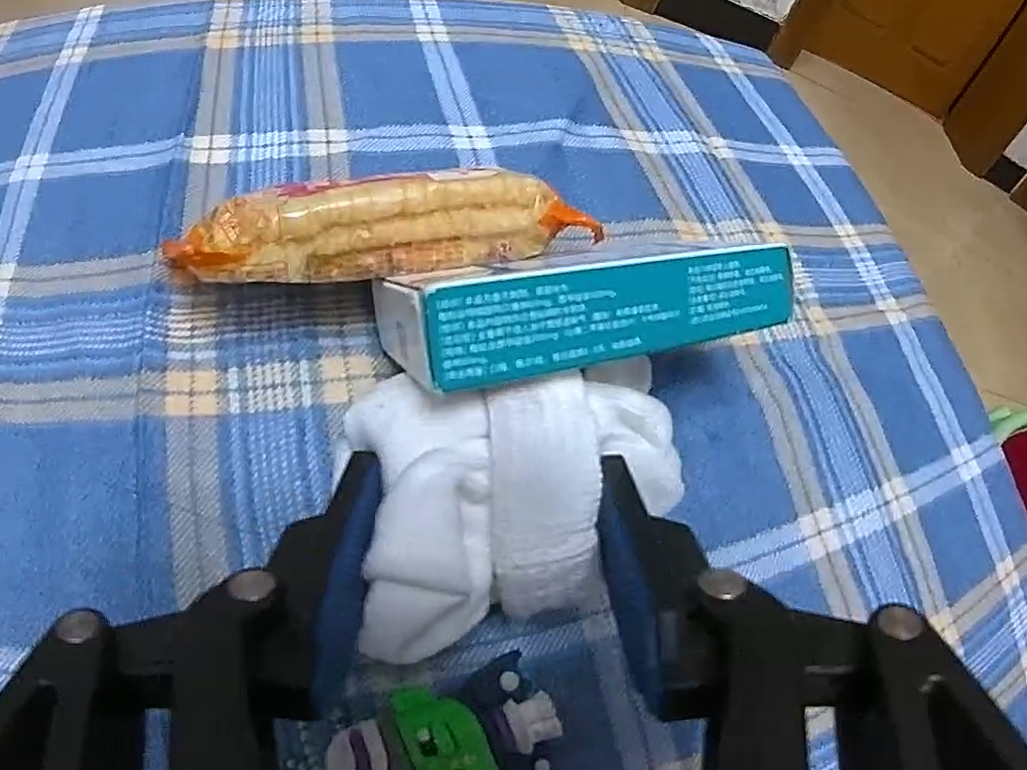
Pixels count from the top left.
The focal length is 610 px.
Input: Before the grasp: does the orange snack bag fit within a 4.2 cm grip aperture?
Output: yep
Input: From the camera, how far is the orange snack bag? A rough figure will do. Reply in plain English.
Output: That's 13 cm.
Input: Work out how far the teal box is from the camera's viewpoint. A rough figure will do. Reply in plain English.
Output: The depth is 11 cm.
